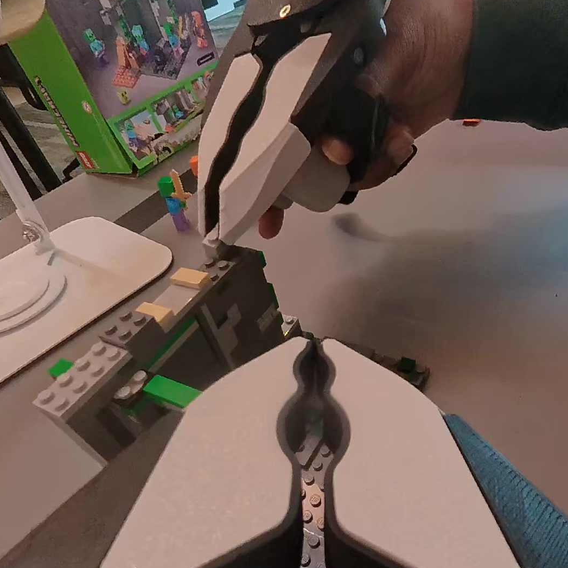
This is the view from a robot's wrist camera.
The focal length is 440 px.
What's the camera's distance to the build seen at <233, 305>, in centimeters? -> 20.9 cm
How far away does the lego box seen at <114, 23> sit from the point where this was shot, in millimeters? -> 507 mm
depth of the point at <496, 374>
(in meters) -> 0.216 m
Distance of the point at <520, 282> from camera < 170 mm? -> no
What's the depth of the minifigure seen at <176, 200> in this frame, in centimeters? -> 39.8 cm
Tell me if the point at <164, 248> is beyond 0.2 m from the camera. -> yes
